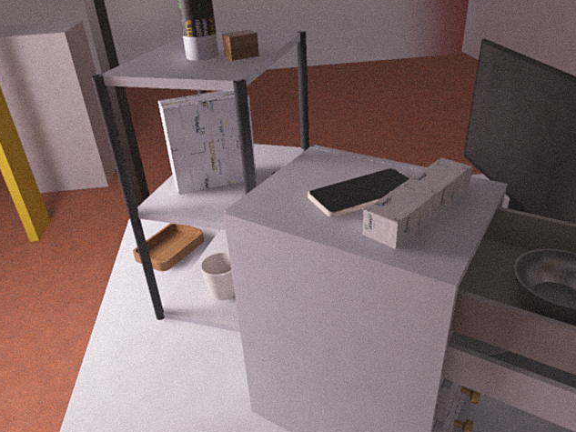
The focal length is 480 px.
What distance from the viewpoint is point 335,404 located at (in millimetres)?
727

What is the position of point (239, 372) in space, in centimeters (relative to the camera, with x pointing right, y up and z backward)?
(-9.7, -31.4, -95.9)

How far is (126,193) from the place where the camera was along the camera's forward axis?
0.919 m

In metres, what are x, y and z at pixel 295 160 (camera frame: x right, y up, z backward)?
(0.012, 0.091, -0.785)

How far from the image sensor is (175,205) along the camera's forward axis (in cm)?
96.7

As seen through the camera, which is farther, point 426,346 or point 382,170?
point 382,170

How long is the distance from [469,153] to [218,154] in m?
0.794

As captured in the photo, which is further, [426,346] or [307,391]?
[307,391]

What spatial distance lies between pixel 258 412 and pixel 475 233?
523mm

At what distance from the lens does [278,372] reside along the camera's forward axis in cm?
76.9

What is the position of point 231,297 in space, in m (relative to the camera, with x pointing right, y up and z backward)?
(-0.133, -0.193, -1.126)

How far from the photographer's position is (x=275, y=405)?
82.5cm

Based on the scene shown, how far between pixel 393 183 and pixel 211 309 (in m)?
0.585

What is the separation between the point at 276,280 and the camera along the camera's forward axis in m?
0.662

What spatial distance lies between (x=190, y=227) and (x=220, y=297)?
0.325 m

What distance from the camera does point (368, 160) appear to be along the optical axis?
30.37 inches

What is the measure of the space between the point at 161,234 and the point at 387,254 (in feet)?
3.079

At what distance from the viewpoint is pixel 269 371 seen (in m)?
0.783

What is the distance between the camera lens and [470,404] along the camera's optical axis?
872 mm

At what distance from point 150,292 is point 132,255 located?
30.2 cm
